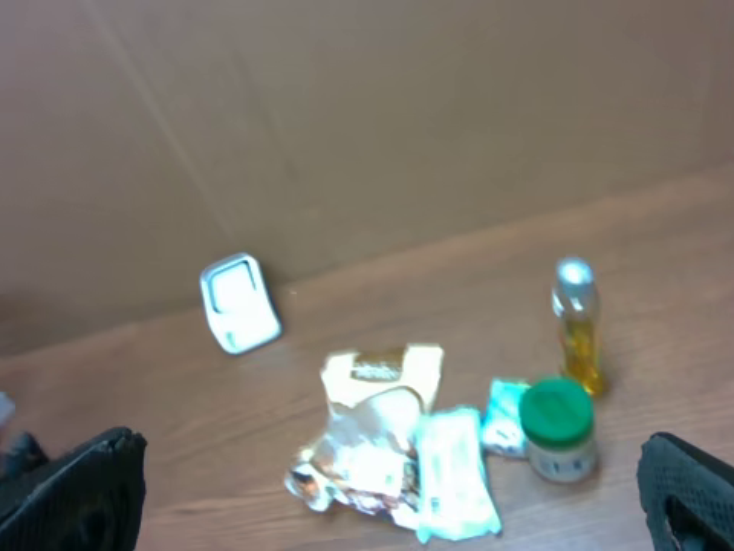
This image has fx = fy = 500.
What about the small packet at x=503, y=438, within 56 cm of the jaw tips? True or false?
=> true
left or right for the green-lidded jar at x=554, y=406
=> right
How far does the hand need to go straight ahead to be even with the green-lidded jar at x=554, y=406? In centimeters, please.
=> 29 cm
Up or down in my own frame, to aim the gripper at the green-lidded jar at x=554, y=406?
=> down
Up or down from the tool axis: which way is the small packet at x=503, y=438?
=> down
